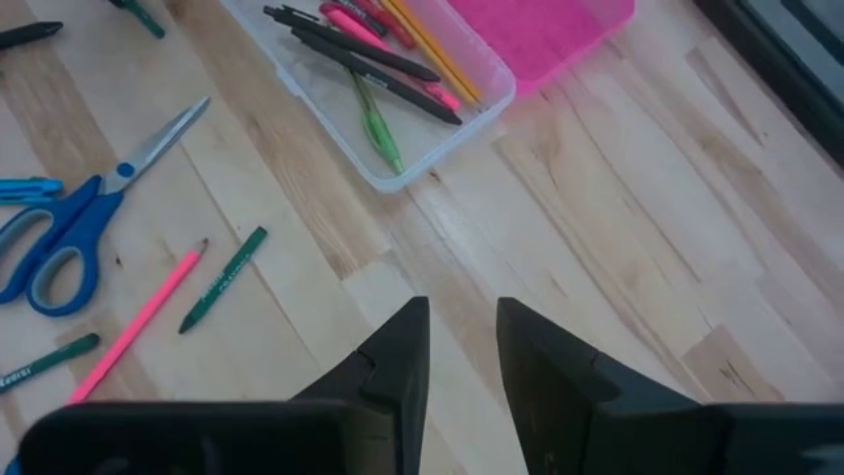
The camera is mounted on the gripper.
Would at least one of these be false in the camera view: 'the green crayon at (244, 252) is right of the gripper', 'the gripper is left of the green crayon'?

yes

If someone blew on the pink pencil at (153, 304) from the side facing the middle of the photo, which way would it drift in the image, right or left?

left

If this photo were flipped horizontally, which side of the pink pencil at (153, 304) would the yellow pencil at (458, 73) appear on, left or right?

left

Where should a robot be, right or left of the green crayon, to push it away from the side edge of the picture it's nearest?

left

